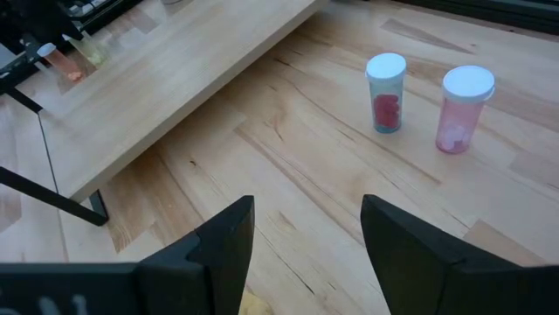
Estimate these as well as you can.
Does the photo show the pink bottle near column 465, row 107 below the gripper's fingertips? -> No.
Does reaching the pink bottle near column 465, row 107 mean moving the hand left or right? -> From what I can see, right.
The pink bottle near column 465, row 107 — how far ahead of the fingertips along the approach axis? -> I'd say 7.7 cm.
